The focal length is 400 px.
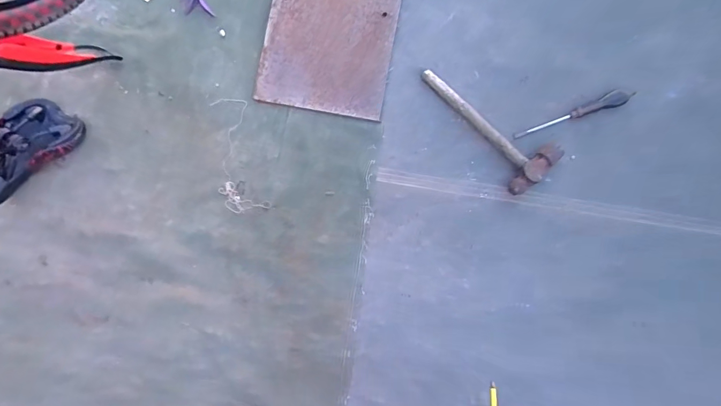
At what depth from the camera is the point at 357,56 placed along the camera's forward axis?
779 millimetres

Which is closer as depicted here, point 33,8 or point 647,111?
point 33,8

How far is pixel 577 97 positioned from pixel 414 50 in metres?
0.33

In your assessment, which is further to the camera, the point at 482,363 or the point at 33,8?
the point at 482,363

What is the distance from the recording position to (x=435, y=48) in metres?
0.78

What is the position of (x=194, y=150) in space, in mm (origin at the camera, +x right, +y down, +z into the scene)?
(-332, -105, 790)

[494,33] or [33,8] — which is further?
[494,33]

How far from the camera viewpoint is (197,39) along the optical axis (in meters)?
0.80

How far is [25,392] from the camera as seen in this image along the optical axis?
30.29 inches

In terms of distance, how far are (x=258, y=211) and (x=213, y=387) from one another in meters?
0.34

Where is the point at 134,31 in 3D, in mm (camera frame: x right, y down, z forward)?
(-453, -343, 793)

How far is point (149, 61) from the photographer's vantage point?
794 mm

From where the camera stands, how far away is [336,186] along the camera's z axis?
30.51 inches

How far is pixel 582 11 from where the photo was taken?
0.80 metres

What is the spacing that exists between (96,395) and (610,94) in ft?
3.77

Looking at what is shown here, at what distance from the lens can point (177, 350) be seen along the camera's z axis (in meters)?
0.77

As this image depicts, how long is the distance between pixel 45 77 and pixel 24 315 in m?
0.47

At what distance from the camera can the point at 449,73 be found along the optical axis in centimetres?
77.0

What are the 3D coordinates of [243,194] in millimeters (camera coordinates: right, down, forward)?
(-230, -16, 778)

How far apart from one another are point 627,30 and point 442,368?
74.3cm

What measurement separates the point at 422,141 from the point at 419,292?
29.3cm
